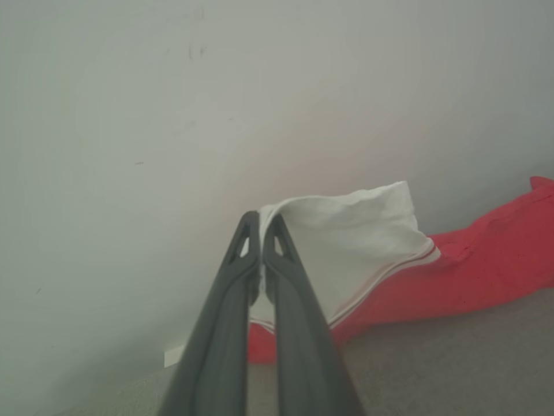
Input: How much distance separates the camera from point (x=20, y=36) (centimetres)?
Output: 25.3
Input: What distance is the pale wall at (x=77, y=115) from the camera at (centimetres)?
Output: 30.4
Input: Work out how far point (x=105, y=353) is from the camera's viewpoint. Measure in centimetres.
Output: 40.7
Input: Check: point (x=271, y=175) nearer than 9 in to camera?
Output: no
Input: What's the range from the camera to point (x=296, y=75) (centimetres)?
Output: 32.7
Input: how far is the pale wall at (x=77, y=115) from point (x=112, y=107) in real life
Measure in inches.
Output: 1.6
